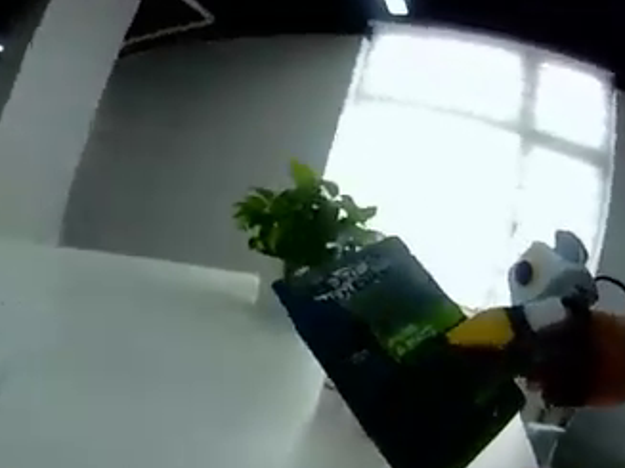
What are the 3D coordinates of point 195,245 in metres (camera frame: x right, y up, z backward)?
(-0.816, -0.070, -2.775)

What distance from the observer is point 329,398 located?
1.434ft

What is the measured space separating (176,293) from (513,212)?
1.980 metres

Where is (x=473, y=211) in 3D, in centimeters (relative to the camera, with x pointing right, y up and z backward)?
(93.3, 16.1, -223.5)

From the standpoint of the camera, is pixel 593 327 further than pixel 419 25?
No

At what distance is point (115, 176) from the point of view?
319.0 centimetres

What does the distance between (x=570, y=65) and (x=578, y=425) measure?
7.025 feet

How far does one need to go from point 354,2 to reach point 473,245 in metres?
1.884

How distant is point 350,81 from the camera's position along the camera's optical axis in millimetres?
2590

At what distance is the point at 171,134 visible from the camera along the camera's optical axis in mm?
3042

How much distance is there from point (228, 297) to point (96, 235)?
2733 mm

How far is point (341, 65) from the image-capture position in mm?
2631

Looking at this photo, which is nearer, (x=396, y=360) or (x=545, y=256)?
(x=396, y=360)

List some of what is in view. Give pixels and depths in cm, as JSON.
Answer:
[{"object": "green plant", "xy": [302, 218], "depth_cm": 91.4}, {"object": "white table", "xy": [130, 459], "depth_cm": 19.9}, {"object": "flat dark green packet", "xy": [394, 369], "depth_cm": 22.6}]

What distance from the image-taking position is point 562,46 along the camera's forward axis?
2117 mm

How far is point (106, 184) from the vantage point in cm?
322.5

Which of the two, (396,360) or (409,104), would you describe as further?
(409,104)

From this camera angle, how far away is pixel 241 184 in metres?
2.721
